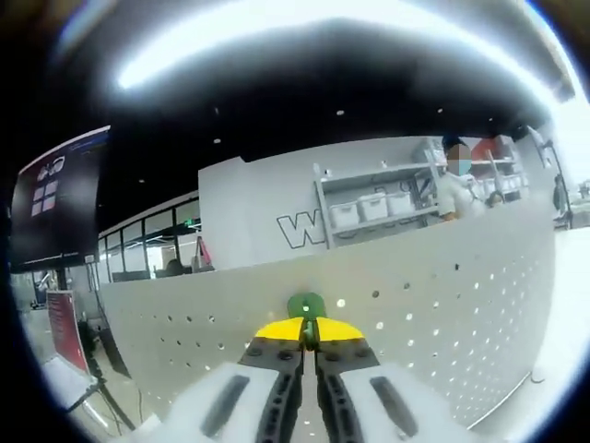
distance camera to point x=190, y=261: 10.6 feet
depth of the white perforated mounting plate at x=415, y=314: 0.4 feet
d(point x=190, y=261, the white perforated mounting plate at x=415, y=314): 12.9 feet
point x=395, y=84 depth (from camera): 5.7 feet
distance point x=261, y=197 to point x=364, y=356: 9.0 feet
